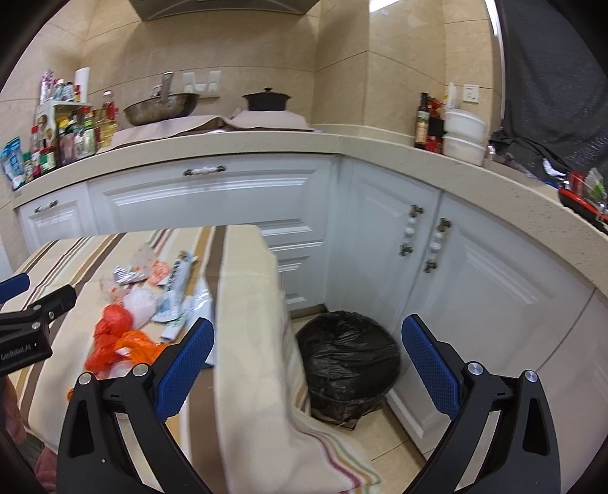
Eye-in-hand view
farther from viewpoint the spot at pixel <477, 290> vs the spot at pixel <213, 85>: spot at pixel <213, 85>
farther from viewpoint the spot at pixel <243, 400> vs the spot at pixel <288, 443>: spot at pixel <243, 400>
farther from viewpoint the spot at pixel <303, 207> vs the spot at pixel <481, 216>: spot at pixel <303, 207>
the spot at pixel <491, 239> distance from viewpoint (cm): 29.1
the spot at pixel <477, 290> distance from the spot at pixel <213, 85> (cm): 120.1
